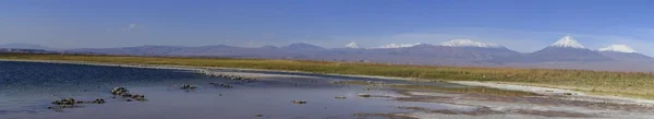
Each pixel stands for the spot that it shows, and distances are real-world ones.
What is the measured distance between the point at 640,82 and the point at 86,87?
56.9 meters

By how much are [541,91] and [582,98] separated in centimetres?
1071

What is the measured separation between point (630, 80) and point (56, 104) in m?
64.1

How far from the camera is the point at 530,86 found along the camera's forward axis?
2527 inches

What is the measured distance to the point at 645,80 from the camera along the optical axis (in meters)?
71.8

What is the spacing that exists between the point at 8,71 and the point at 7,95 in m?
37.8

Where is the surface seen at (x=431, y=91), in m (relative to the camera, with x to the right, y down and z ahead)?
(8.59, 2.61, 51.56)

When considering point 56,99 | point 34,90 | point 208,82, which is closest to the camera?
point 56,99

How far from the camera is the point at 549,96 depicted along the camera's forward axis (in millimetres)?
47062

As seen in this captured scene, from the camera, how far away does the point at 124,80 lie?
189 ft

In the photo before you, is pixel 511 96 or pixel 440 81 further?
pixel 440 81

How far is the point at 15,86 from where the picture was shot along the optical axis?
4181cm

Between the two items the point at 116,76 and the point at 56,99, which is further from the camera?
the point at 116,76

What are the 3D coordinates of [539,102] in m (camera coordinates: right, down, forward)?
(13.84, 2.77, 40.78)

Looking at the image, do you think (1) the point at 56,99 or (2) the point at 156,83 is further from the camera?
(2) the point at 156,83

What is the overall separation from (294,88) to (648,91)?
30.9 m

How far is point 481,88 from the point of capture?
57.9 metres

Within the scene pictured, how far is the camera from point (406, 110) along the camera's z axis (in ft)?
104

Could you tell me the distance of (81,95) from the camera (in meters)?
36.4

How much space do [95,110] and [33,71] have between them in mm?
48609

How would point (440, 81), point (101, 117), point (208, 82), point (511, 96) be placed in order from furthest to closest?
point (440, 81), point (208, 82), point (511, 96), point (101, 117)

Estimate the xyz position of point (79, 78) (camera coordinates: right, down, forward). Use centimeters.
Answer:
(-2297, 172, 5788)

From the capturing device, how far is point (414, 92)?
4925cm
